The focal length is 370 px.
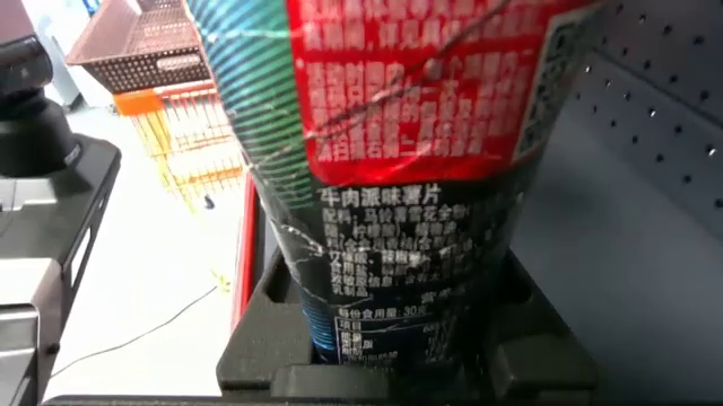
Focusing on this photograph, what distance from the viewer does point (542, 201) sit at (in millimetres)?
282
